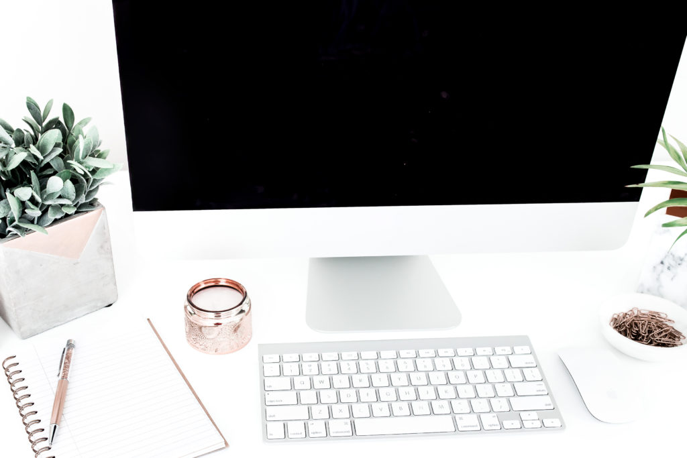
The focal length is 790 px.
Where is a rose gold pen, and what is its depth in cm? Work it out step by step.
Pixel: (61, 389)
Endpoints: (50, 446), (70, 340)
Apparent size = √((70 − 50)² + (446 − 340)²) = 108 px
Physical size ≈ 10.1 cm
Distance = focal length × physical size / apparent size = 790 × 10.1 / 108 = 73.9 cm
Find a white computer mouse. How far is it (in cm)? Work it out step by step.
Pixel: (603, 383)
Endpoints: (570, 347), (635, 419)
Apparent size = √((635 − 570)² + (419 − 347)²) = 97 px
Physical size ≈ 9.6 cm
Distance = focal length × physical size / apparent size = 790 × 9.6 / 97 = 78.2 cm
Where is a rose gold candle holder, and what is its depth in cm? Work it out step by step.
Pixel: (219, 321)
Endpoints: (210, 278), (224, 353)
Apparent size = √((224 − 210)² + (353 − 278)²) = 76 px
Physical size ≈ 7.8 cm
Distance = focal length × physical size / apparent size = 790 × 7.8 / 76 = 81.1 cm
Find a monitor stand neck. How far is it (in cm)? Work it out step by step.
Pixel: (377, 294)
Endpoints: (308, 292), (453, 300)
Apparent size = √((453 − 308)² + (300 − 292)²) = 145 px
Physical size ≈ 16.7 cm
Distance = focal length × physical size / apparent size = 790 × 16.7 / 145 = 91.0 cm
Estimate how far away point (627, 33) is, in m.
0.776
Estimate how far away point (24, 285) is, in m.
0.787
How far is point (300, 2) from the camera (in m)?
0.735
